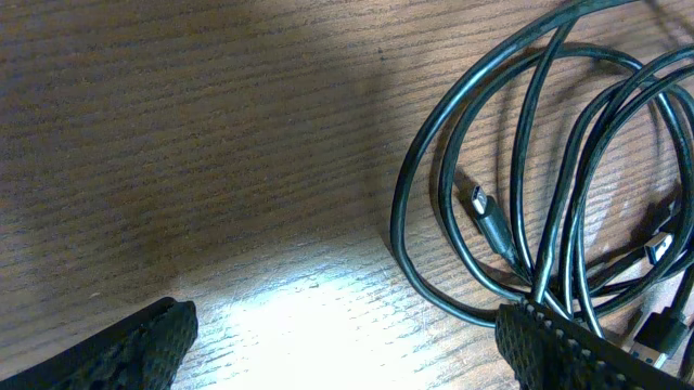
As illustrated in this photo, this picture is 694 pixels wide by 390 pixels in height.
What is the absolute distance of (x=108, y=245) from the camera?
0.10 meters

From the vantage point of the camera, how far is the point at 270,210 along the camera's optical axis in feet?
0.38

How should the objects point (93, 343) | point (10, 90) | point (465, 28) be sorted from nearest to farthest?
point (93, 343) → point (10, 90) → point (465, 28)

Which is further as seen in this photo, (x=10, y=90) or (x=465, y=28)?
(x=465, y=28)

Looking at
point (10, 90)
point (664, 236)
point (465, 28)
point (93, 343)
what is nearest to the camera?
point (93, 343)

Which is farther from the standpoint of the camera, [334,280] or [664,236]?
[664,236]

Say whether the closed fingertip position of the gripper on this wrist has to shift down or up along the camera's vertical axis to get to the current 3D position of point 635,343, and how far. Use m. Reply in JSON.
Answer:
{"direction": "down", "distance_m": 0.039}

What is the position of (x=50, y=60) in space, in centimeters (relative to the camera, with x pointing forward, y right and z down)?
(9.4, -8.1, -3.7)

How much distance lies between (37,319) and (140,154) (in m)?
0.05

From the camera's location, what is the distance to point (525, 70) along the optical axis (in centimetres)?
14.0

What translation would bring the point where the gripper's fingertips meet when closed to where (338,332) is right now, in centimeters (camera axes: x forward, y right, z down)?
(3.2, -0.3, 1.6)

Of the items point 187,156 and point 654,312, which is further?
point 654,312

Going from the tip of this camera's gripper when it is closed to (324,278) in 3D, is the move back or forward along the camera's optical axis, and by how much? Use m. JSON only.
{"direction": "forward", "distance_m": 0.028}

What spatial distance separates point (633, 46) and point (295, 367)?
0.649 ft

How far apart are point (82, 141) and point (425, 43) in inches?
4.45

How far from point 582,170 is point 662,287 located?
10.0 centimetres

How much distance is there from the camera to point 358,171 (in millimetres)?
123

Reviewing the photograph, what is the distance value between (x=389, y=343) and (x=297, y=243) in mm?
54

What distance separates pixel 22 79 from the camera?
92 mm

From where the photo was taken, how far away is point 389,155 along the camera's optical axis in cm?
12.6

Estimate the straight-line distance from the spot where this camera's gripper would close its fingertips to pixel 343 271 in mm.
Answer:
31

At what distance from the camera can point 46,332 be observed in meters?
0.10

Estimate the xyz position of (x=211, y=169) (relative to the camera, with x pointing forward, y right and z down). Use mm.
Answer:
(109, -43, -8)

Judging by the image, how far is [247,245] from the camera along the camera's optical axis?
0.375ft

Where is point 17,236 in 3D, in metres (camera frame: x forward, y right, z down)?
(0.095, -0.091, 0.011)

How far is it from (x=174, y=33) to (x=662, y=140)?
214mm

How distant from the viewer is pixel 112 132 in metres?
0.10
